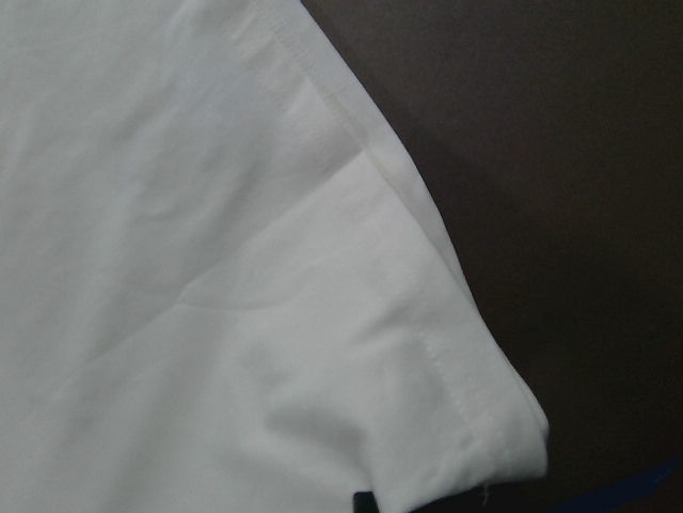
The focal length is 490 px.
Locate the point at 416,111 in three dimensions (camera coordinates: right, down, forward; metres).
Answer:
(0.034, -0.066, 0.228)

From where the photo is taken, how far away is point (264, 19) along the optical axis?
0.24 meters

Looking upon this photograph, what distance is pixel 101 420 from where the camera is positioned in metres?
0.24

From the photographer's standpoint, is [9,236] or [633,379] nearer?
[633,379]

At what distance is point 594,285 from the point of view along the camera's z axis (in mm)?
215

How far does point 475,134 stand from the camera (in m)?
0.22

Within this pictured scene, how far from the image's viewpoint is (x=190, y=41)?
242 mm

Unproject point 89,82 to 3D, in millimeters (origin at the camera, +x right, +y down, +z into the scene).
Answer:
(-129, -87, 250)

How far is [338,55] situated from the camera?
23.4cm

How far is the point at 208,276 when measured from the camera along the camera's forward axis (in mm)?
240

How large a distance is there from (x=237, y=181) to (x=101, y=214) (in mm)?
73

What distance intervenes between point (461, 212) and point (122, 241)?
0.17m

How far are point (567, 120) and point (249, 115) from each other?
0.14 metres

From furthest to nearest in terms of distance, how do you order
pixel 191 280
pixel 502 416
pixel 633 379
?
1. pixel 191 280
2. pixel 633 379
3. pixel 502 416

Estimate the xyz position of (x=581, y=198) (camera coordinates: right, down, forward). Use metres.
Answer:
(0.104, -0.025, 0.216)

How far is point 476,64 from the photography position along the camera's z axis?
0.22 metres

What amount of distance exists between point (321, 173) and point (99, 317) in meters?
0.13

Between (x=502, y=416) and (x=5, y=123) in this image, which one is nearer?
(x=502, y=416)

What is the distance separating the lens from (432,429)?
16.6cm

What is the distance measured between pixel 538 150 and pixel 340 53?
101 mm

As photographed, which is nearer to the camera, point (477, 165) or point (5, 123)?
point (477, 165)

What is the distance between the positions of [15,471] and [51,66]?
0.21 metres

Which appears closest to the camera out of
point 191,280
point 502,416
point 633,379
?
point 502,416
